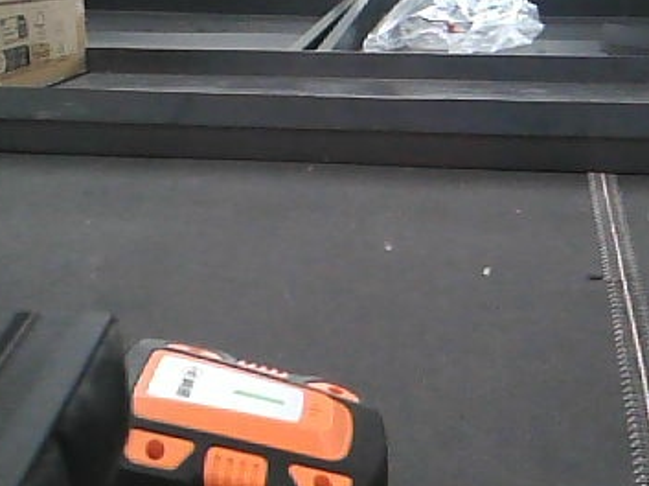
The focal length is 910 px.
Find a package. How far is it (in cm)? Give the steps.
Pixel: (453, 17)
Edges: (387, 14), (537, 14)
Apparent size = 537 − 387 = 150 px
Physical size ≈ 29.0 cm
Depth = focal length × physical size / apparent size = 910 × 29.0 / 150 = 175.9 cm
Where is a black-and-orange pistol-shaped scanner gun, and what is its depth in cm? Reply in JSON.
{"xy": [252, 455], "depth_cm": 32.0}
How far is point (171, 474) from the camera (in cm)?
31.0
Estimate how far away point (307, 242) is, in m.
0.813
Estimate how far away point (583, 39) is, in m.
1.801
